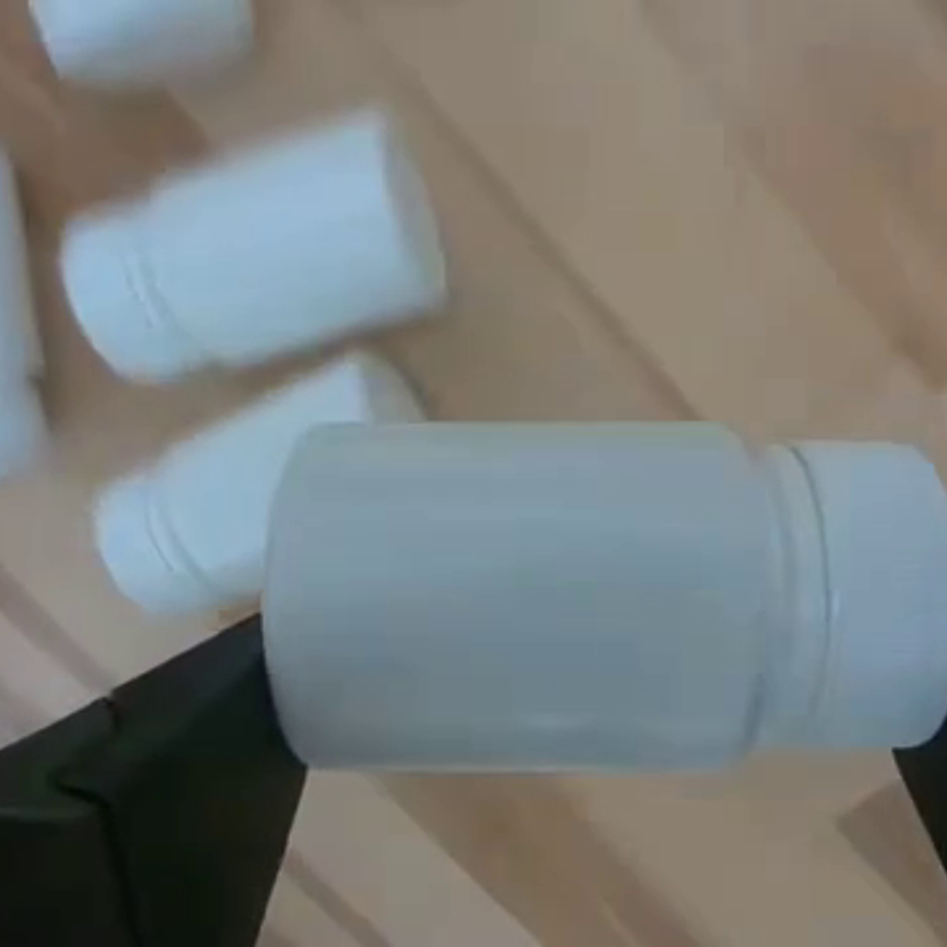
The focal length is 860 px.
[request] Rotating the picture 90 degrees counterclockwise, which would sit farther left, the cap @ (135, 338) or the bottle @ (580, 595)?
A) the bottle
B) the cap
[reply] B) the cap
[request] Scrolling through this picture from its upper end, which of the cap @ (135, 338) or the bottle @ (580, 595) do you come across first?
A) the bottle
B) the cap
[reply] B) the cap
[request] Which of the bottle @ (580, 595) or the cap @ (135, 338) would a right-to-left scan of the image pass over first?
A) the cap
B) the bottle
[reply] B) the bottle
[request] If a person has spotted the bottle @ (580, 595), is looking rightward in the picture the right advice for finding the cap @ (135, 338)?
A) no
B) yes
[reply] A) no
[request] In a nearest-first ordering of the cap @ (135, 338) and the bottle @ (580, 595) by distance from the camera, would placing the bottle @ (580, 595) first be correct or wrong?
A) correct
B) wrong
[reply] A) correct
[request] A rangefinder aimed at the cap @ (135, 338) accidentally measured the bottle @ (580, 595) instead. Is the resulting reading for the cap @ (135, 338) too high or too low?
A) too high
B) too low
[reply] B) too low
